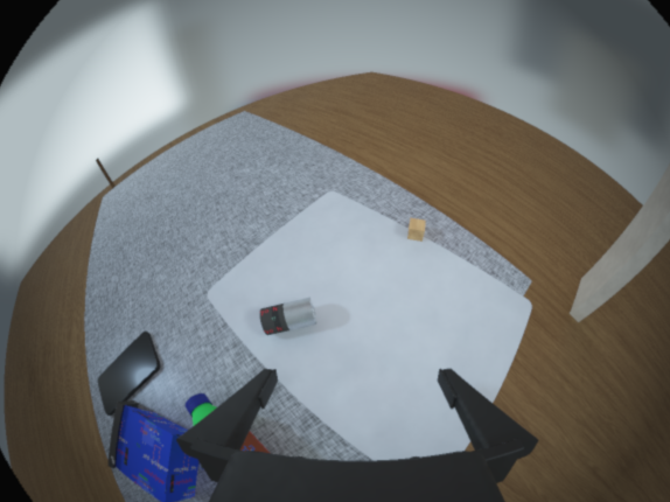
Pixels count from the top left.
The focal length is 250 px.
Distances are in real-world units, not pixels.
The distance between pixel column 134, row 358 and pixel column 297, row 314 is 27.7cm.
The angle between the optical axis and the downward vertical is 40°.
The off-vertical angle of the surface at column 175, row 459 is 1°.
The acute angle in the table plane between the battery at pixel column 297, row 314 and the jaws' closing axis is 15°.
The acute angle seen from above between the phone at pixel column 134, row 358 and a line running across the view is 42°.
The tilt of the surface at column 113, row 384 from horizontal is 0°.
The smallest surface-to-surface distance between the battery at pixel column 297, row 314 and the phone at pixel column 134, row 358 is 17.9cm.
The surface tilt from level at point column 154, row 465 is 0°.
